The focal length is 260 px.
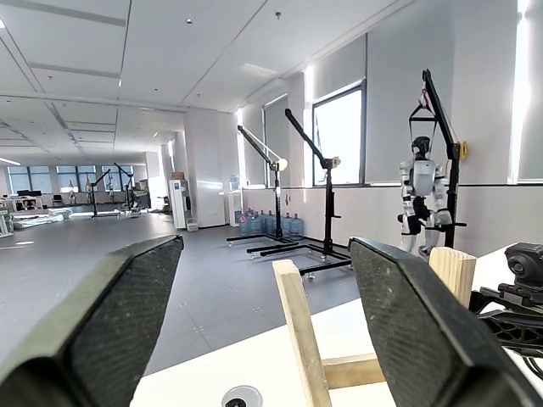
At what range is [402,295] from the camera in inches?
2.50

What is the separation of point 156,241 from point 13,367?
48 mm

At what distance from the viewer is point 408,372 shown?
6.2 cm

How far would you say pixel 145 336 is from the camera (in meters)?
0.07

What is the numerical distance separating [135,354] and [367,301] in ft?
0.23

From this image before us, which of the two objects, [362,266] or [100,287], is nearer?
[100,287]

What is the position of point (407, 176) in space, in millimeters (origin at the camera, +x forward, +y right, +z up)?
(1892, 1001, 335)

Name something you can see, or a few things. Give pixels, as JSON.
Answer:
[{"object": "small round fitting", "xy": [243, 397]}]

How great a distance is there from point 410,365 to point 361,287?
0.096 feet

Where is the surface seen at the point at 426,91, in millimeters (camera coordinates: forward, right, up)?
(1795, 1078, 907)

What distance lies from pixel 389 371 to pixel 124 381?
7.0 centimetres

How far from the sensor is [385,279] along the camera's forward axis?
0.231 feet

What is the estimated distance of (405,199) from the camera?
1.93 meters

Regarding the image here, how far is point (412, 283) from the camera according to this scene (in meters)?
0.06

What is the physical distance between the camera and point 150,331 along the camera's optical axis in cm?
7.7

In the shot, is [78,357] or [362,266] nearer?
[78,357]

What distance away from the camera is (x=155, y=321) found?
3.19 inches
